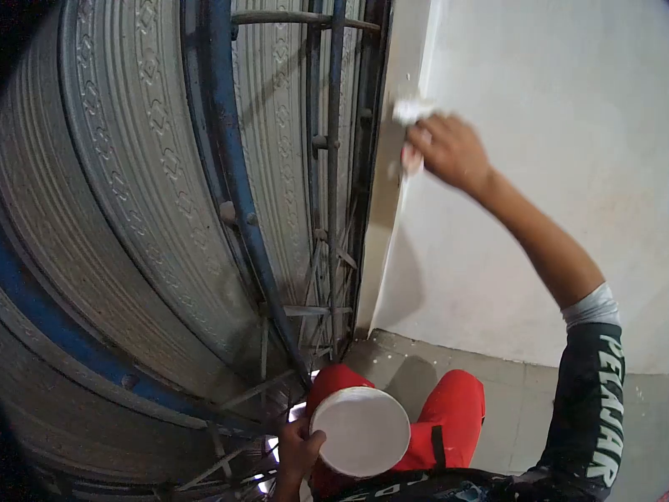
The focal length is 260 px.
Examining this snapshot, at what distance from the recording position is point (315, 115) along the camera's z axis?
0.919ft

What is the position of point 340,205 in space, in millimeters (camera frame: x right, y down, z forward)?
(11, -96, 536)

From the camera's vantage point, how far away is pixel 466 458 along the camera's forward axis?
40.5 cm

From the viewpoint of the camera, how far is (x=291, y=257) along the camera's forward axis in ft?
1.473

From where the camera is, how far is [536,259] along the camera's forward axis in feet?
0.811

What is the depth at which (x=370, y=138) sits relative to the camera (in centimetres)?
41.3

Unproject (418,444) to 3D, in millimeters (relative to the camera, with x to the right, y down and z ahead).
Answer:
(189, 475, 470)

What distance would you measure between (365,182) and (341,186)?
0.051 m

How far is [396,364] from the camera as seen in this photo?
914mm

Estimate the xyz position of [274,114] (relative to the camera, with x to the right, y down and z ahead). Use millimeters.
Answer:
(-74, -160, 267)

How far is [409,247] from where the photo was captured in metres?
0.659

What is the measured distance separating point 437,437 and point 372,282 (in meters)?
0.463

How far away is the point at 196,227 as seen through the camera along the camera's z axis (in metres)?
0.217

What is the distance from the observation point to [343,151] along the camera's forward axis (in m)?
0.447
